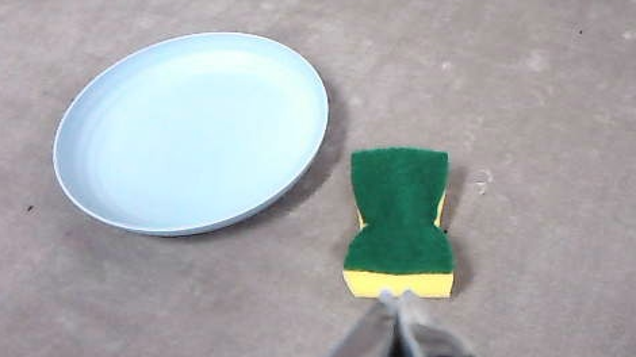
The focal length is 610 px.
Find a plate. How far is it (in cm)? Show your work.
Location: (192, 131)
Edges: (56, 177), (327, 92)
Span in the image = sqrt((327 - 56)**2 + (177 - 92)**2) = 284 px
Physical span ~ 20.1 cm
Distance from the camera = focal length * physical span / span in the image = 610 * 20.1 / 284 = 43.2 cm
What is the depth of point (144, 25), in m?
0.56
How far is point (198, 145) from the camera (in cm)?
46.5
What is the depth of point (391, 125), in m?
0.48
